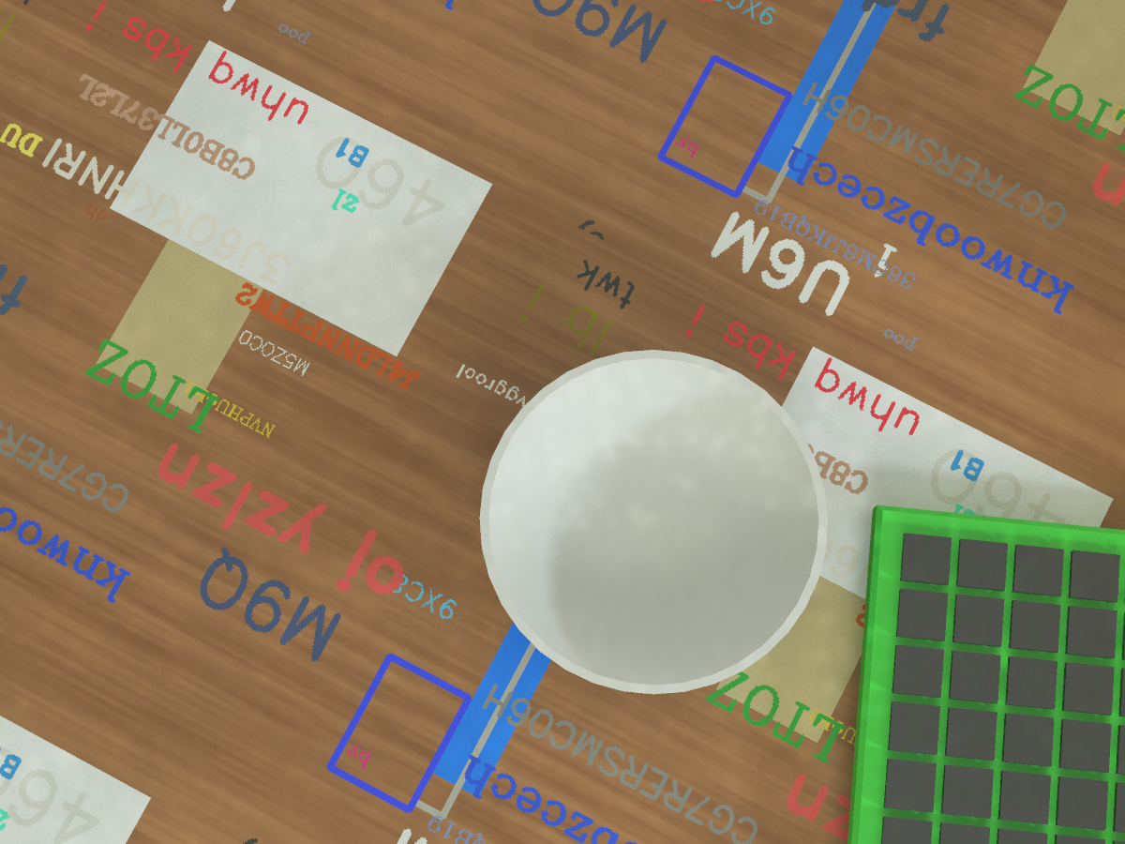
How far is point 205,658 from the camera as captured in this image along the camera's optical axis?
0.75 metres

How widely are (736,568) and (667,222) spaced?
0.416ft

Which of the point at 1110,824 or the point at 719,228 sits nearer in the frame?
the point at 1110,824

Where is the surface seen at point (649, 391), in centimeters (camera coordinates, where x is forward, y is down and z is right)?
(75.0, -1.0, 3.0)

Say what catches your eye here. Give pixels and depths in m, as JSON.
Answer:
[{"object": "bowl", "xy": [653, 521], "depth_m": 0.754}]

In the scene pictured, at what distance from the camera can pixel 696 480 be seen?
0.76 metres

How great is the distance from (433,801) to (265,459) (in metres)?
0.13

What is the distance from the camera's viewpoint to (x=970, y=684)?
0.73 metres

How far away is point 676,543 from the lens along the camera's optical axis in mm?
753

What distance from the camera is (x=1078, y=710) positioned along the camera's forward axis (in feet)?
2.39

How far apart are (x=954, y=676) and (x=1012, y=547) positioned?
49 millimetres

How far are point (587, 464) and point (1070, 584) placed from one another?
169 mm

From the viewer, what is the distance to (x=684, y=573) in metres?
0.75

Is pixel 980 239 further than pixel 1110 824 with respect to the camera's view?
Yes

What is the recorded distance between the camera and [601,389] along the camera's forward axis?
0.75 meters

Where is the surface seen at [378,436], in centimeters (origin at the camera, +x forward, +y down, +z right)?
(76.4, 0.5, -6.4)

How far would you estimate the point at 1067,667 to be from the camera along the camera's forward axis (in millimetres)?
731
